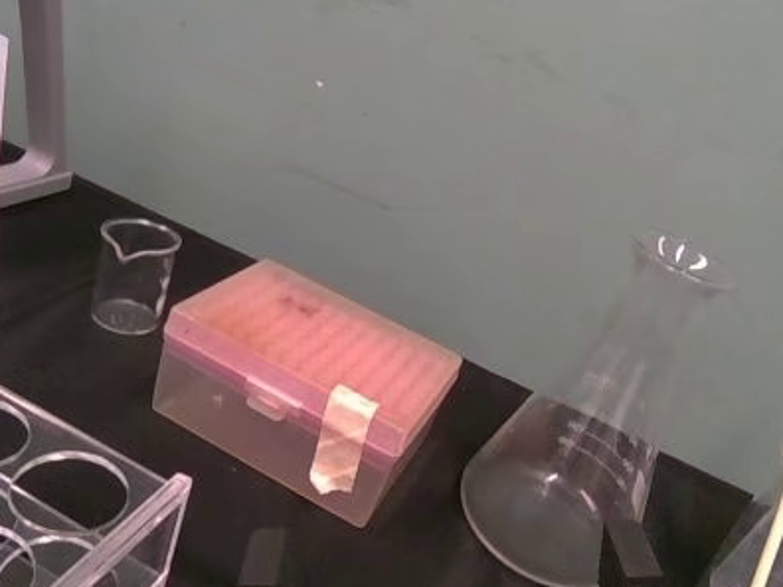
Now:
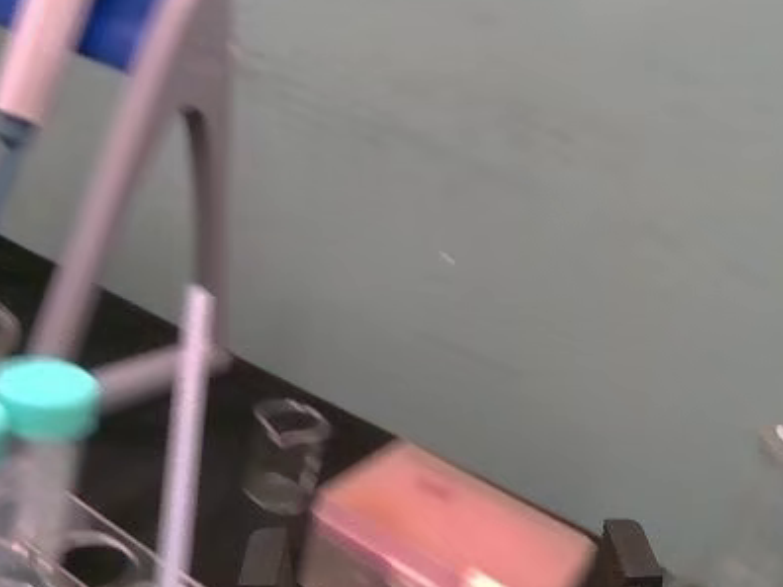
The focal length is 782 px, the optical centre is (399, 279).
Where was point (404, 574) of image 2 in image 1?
[263, 391]
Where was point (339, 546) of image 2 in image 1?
[193, 365]
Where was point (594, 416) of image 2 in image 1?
[463, 251]
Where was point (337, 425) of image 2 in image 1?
[191, 245]
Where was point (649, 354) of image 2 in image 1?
[521, 189]
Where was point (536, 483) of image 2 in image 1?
[404, 319]
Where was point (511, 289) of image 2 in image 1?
[383, 119]
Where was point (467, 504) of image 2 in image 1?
[333, 322]
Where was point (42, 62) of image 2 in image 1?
out of view
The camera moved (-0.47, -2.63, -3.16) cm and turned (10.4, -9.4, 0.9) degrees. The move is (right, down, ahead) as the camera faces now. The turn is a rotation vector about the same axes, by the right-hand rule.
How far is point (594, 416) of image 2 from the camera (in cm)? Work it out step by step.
Same point in image 1: (463, 251)
Lens distortion: small
Corrected for the turn = (463, 251) rotated by (-10.4, 9.4, -0.9) degrees = (597, 393)
Disparity in y = 393 − 416 = -23 px
Pixels from centre = 393 − 279 = 114 px
Depth = (focal length × move down − pixels from centre × move ahead) / disparity = (782 × (-2.63) − 114 × (-3.16)) / (-23) = (-2056.66 − (-360.24)) / (-23) = -1696.42 / (-23) = 73.8 cm
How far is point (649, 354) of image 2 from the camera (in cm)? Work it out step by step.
Same point in image 1: (521, 189)
Lens distortion: small
Corrected for the turn = (521, 189) rotated by (-10.4, 9.4, -0.9) degrees = (656, 328)
Disparity in y = 328 − 354 = -26 px
Pixels from centre = 328 − 279 = 49 px
Depth = (focal length × move down − pixels from centre × move ahead) / disparity = (782 × (-2.63) − 49 × (-3.16)) / (-26) = (-2056.66 − (-154.84)) / (-26) = -1901.82 / (-26) = 73.1 cm
